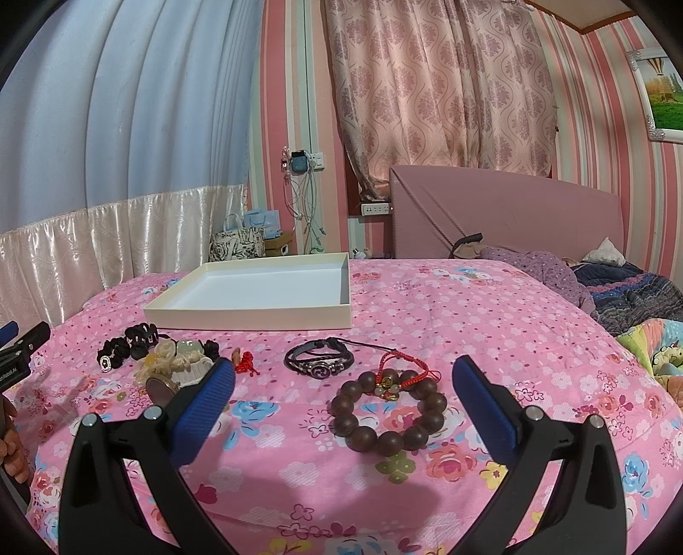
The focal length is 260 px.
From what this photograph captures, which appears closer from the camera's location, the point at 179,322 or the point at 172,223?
the point at 179,322

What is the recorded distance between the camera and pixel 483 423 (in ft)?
0.240

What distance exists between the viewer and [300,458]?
157 millimetres

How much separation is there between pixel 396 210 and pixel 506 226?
64.6cm

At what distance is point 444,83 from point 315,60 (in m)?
0.726

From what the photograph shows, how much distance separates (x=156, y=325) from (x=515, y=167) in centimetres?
177.3

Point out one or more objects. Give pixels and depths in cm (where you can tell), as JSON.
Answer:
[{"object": "shallow white tray", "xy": [256, 318], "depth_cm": 32.8}, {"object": "small red knot", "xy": [246, 365], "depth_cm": 25.7}, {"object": "cream flower hair clip", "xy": [171, 361], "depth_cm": 20.8}, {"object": "brown wooden bead bracelet", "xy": [389, 410]}, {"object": "black leather bracelet", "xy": [318, 363]}, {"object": "pink headboard", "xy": [504, 214], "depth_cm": 122.7}]

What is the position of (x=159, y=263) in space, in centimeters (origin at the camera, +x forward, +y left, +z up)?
(74.4, 62.5, 5.6)

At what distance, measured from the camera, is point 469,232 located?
1253 millimetres

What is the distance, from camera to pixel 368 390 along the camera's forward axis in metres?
0.219

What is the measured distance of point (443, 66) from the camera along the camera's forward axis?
100.8cm

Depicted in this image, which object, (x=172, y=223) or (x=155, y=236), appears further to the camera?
(x=172, y=223)

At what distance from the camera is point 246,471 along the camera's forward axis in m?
0.142

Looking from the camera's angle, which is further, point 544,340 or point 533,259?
point 533,259

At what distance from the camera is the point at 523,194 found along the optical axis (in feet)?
3.955

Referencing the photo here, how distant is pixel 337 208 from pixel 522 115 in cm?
129.1

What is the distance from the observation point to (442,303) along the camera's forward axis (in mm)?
358

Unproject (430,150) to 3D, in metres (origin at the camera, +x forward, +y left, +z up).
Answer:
(1.235, -0.475, 0.693)
